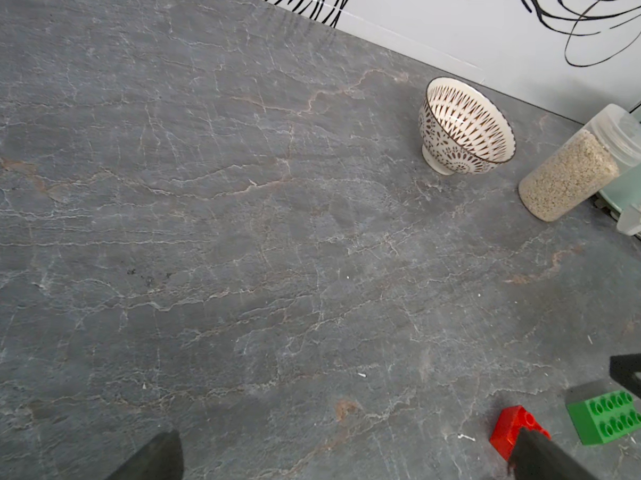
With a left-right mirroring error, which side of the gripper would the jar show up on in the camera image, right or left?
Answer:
left
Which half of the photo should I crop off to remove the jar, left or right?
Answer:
right
